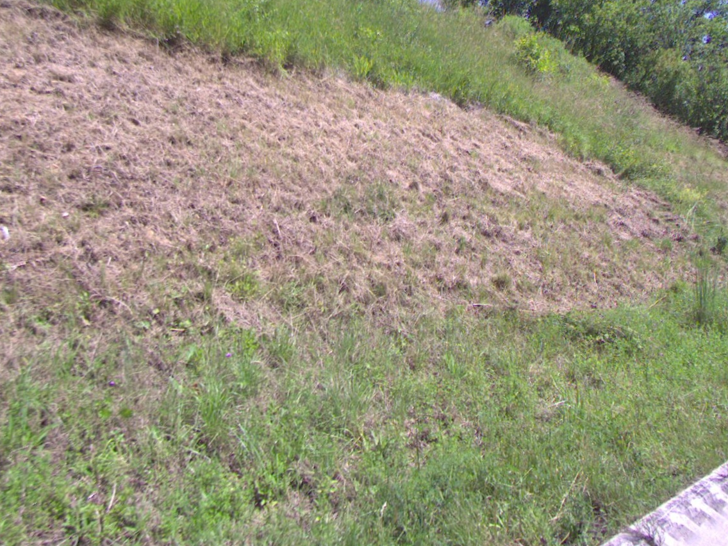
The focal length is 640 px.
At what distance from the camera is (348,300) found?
460 centimetres

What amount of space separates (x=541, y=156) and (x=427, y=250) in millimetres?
4807

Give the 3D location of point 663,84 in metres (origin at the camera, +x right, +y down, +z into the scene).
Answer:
(12.11, -7.35, 25.89)

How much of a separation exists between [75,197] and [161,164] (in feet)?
3.22

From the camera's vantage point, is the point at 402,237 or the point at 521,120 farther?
the point at 521,120

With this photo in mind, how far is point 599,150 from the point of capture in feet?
37.6

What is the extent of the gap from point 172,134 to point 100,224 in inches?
56.9

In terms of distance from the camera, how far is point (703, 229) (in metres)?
10.5

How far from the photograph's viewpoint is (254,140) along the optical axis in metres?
5.91

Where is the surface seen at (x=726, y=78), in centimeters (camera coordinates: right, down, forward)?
(1342, -696, 2383)

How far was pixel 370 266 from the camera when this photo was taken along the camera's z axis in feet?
16.6

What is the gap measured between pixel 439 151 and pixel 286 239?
3715mm

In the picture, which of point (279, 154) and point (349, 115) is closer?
point (279, 154)

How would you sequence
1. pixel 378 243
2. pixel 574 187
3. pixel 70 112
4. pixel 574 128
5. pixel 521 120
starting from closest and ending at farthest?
pixel 70 112, pixel 378 243, pixel 574 187, pixel 521 120, pixel 574 128

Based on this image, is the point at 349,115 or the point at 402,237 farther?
the point at 349,115

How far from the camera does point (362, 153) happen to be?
22.2 feet

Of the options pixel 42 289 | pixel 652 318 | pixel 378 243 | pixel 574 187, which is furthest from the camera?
pixel 574 187

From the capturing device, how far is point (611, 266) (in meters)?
7.45

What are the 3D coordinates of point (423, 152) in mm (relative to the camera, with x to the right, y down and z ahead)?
(722, -1404, 7665)

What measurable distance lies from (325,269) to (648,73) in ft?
89.0

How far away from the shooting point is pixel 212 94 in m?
6.21

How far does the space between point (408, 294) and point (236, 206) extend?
4.95 ft

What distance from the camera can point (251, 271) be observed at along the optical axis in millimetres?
4234
